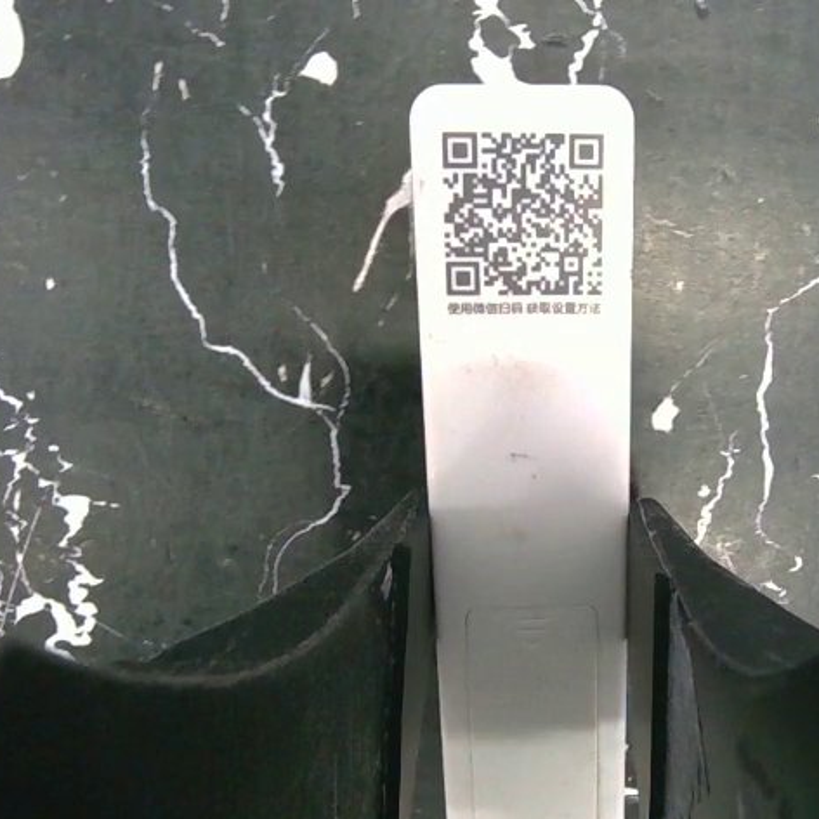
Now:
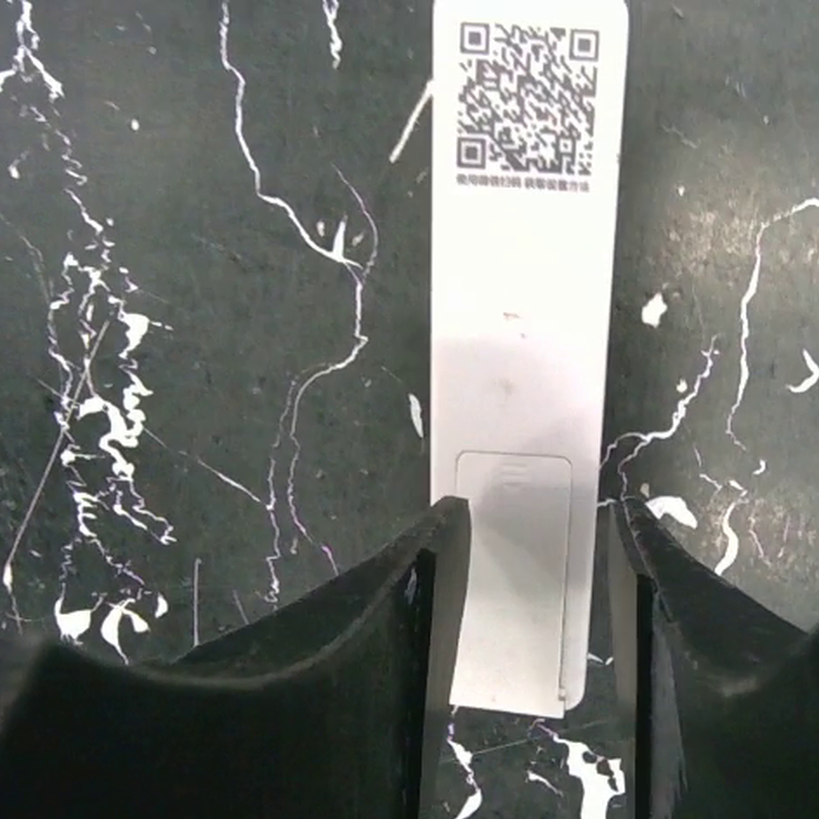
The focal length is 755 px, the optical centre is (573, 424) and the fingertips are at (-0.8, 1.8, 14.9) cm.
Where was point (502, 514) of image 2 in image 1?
[522, 674]
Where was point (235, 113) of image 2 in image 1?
[168, 258]
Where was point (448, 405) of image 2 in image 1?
[453, 562]
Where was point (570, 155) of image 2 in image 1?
[576, 274]
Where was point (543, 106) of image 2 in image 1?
[543, 222]
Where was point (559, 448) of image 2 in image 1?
[582, 595]
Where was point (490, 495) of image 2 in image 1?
[507, 655]
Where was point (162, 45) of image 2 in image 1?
[73, 192]
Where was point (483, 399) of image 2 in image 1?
[492, 552]
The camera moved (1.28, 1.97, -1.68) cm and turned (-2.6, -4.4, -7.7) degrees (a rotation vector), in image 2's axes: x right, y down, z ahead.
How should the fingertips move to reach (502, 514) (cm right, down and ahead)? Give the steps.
In image 1: (522, 674)
Lens distortion: small
Corrected for the turn = (522, 674) rotated by (2.6, 4.4, 7.7) degrees = (550, 631)
Disparity in y = 631 - 514 = 117 px
Pixels from centre = 631 - 424 = 207 px
Depth = (focal length * move down - pixels from centre * move ahead) / disparity = (755 * 1.97 - 207 * (-1.68)) / 117 = (1487.35 - (-347.76)) / 117 = 1835.11 / 117 = 15.7 cm
Right of the camera = (x - centre x) * depth / focal length = (502 - 573) * 15.7 / 755 = -1.5 cm
Down from the camera = (y - centre y) * depth / focal length = (514 - 424) * 15.7 / 755 = 1.9 cm
From the fingertips = (right, down, depth) - fingertips = (-1.5, 1.9, 15.7) - (-0.8, 1.8, 14.9) = (-0.7, 0.1, 0.8) cm
Between the fingers? yes
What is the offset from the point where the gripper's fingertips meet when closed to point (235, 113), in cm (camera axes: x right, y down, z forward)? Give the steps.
In image 1: (168, 258)
Lens distortion: small
Corrected for the turn = (168, 258) rotated by (2.6, 4.4, 7.7) degrees = (262, 180)
Disparity in y = 180 - 113 = 67 px
Pixels from centre = 180 - 424 = -244 px
Depth = (focal length * move down - pixels from centre * move ahead) / disparity = (755 * 1.97 - (-244) * (-1.68)) / 67 = (1487.35 - 409.92) / 67 = 1077.43 / 67 = 16.1 cm
Right of the camera = (x - centre x) * depth / focal length = (235 - 573) * 16.1 / 755 = -7.2 cm
Down from the camera = (y - centre y) * depth / focal length = (113 - 424) * 16.1 / 755 = -6.6 cm
From the fingertips = (right, down, depth) - fingertips = (-7.2, -6.6, 16.1) - (-0.8, 1.8, 14.9) = (-6.4, -8.4, 1.2) cm
Between the fingers? no
